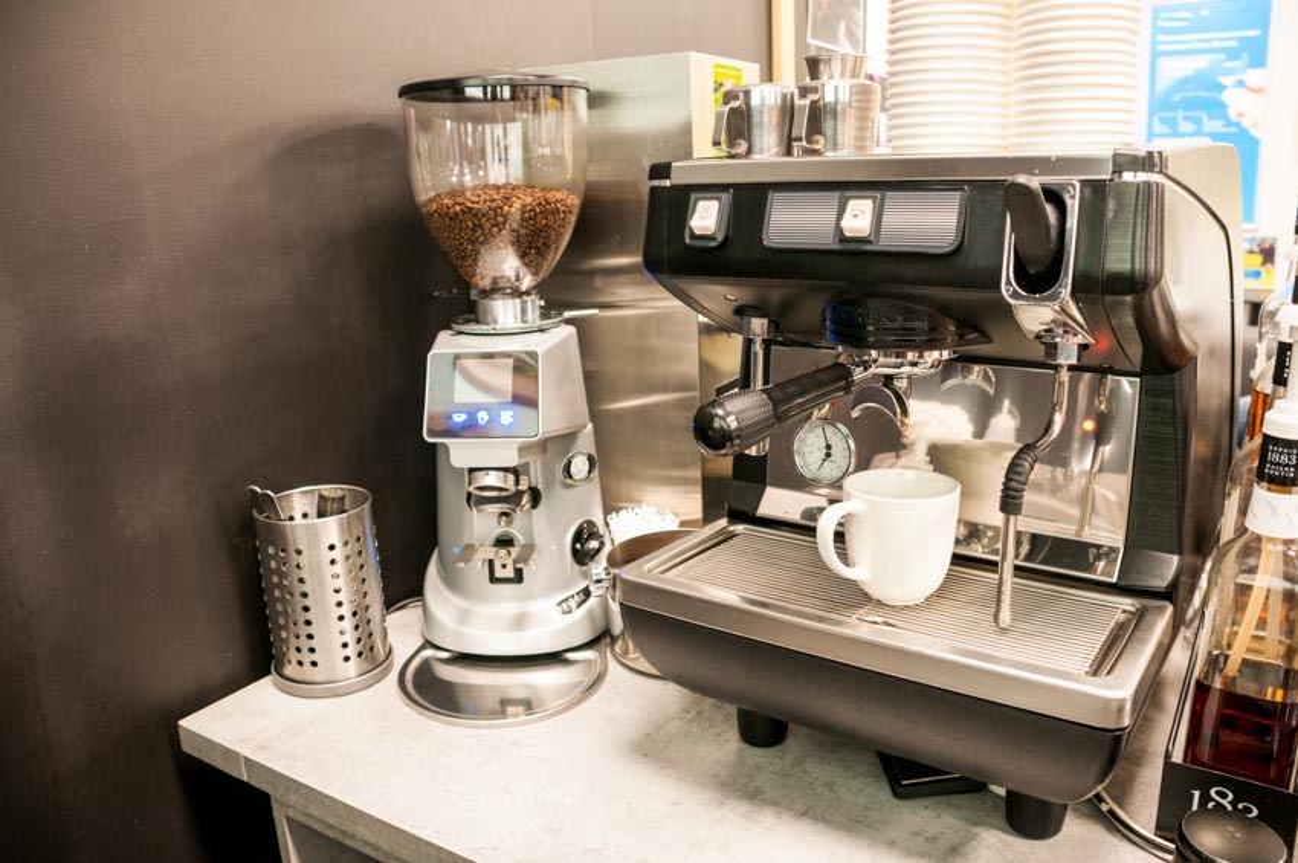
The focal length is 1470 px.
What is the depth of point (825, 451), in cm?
131.0
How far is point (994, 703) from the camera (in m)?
1.066
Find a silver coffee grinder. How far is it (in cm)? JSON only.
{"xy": [504, 376], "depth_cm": 140.6}
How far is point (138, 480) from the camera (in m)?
1.348
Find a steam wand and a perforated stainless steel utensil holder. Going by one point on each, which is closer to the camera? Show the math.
Steam wand: pixel (1020, 481), depth: about 108.2 cm
Perforated stainless steel utensil holder: pixel (322, 594), depth: about 139.1 cm
Comparison: 108.2 < 139.1
Closer to the camera: steam wand
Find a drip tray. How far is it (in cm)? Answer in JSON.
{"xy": [924, 636], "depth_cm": 111.5}
